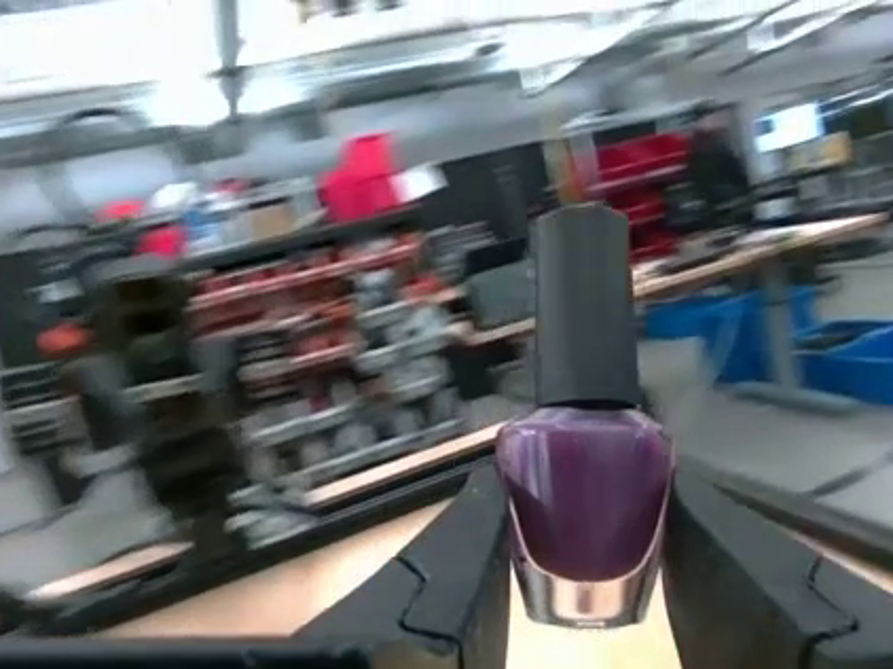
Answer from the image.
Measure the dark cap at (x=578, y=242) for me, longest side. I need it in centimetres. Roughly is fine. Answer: roughly 3 cm
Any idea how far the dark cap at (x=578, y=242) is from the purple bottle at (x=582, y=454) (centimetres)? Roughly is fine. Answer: roughly 3 cm
